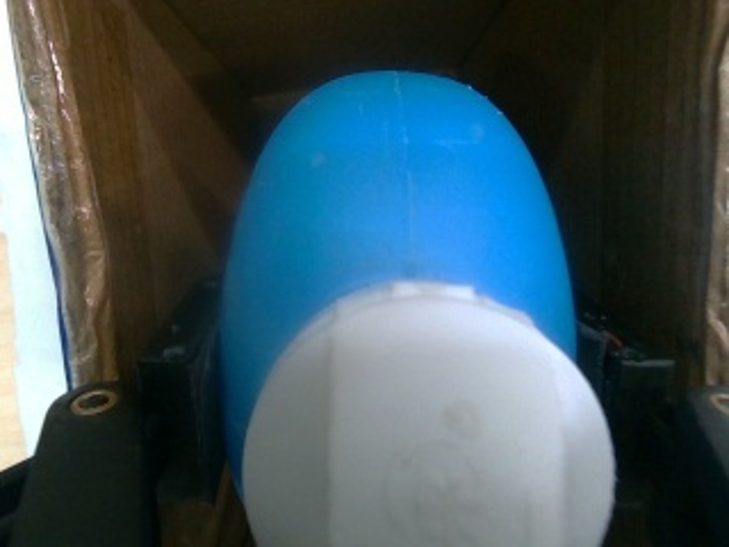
For this image, determine the depth of the surface at 167,345. Answer: 7.0 cm
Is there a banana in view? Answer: No, there isn't.
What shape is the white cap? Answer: The white cap is round.
Please report the distance between the lens and the white cap at pixel 424,420. Answer: 5.4 cm
Which is closer: the surface at 174,388, the surface at 30,388? Answer: the surface at 174,388
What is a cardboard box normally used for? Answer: It is normally used for storing or shipping things.
